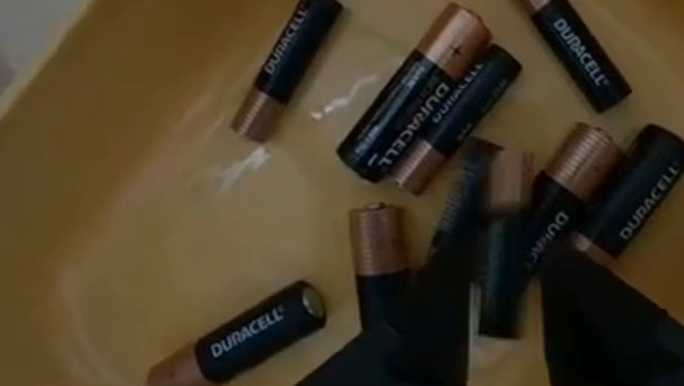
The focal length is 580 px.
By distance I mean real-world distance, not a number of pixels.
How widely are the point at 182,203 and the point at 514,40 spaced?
10.4 centimetres

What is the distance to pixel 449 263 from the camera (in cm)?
9.1

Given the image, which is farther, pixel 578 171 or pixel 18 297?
pixel 18 297

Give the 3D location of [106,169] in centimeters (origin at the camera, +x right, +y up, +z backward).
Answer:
(-6.1, 0.7, -16.7)

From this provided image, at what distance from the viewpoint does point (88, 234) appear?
17.9 centimetres

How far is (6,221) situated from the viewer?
0.151 metres

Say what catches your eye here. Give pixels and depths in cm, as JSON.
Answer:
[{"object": "dark battery", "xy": [498, 210], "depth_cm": 13.8}, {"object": "yellow tray", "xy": [70, 121], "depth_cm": 14.3}]

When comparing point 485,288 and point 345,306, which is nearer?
point 485,288

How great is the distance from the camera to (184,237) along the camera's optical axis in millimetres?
177

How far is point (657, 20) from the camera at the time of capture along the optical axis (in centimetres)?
13.5

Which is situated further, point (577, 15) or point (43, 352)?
point (43, 352)

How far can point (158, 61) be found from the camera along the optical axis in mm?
150

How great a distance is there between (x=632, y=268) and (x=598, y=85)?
4.8cm

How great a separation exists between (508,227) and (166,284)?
10.1 centimetres

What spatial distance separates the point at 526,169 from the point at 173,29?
0.091 m

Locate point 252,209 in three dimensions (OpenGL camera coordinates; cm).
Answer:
(-2.4, -0.4, -17.1)

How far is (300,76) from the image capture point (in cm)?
15.9

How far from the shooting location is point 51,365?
18.0 centimetres
